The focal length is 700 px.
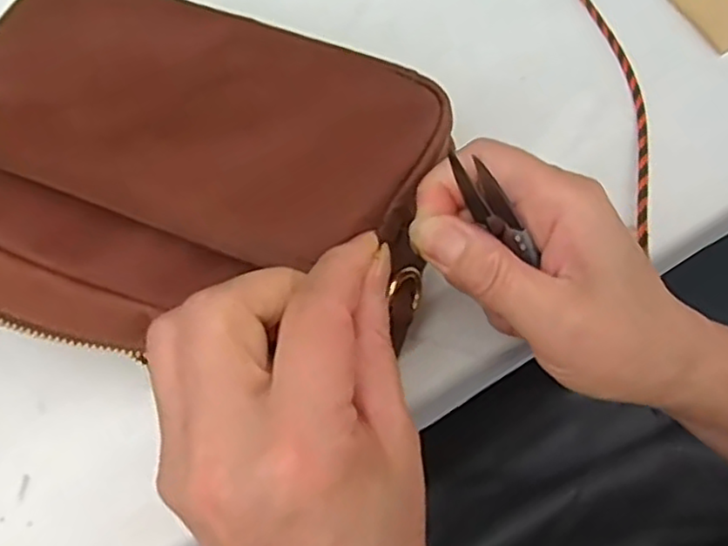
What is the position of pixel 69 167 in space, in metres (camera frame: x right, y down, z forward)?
(-0.101, -0.038, 0.262)

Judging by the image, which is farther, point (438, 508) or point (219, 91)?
point (438, 508)

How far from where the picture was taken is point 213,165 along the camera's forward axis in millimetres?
253

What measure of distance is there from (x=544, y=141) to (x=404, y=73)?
0.284ft

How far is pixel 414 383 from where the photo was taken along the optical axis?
30.1cm

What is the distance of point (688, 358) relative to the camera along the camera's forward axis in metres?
0.23

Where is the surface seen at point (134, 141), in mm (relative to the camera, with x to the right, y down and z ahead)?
(-80, -48, 263)

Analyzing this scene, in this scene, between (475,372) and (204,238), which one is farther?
(475,372)

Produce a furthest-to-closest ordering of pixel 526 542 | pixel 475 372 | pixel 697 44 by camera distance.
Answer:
pixel 526 542 > pixel 697 44 > pixel 475 372

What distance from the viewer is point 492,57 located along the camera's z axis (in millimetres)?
338

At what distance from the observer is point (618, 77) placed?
32.5cm

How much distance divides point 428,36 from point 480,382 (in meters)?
0.17

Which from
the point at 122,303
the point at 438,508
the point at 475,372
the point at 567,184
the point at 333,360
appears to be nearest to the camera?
the point at 333,360

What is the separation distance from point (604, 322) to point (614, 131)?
130mm

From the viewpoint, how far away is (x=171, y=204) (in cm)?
25.0

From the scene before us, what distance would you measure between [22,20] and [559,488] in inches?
15.03

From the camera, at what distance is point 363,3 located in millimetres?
352

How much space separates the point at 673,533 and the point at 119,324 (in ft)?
0.98

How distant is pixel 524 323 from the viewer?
233 millimetres

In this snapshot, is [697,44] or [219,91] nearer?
[219,91]

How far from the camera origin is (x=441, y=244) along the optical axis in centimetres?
24.1

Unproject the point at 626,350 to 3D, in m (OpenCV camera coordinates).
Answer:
(0.088, 0.026, 0.226)

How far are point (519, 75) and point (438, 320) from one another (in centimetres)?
13.1
